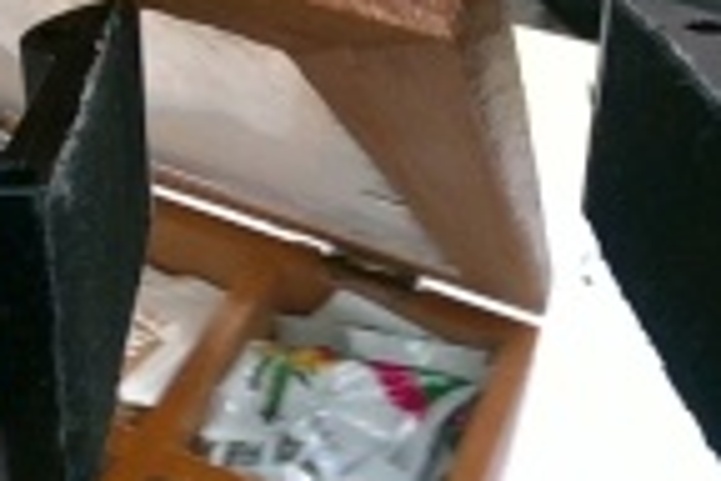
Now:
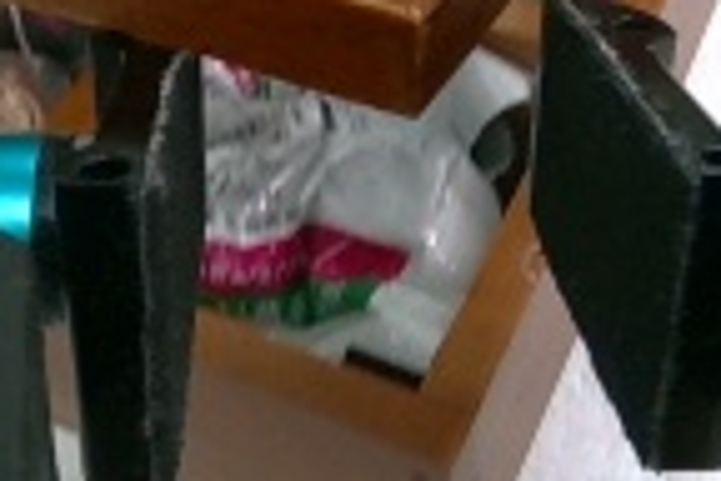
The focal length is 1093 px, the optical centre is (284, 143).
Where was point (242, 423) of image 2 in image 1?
out of view
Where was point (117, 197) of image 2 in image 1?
on the gripper
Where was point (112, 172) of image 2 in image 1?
on the gripper
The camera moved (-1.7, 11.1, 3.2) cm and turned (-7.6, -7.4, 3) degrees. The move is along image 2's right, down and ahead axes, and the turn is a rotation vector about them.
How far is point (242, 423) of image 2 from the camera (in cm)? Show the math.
In image 1: out of view, so can't triangulate
Depth by eye: about 13.2 cm
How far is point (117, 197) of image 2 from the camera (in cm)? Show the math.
In image 1: it moves with the camera, so can't triangulate
Depth by eye: about 7.7 cm
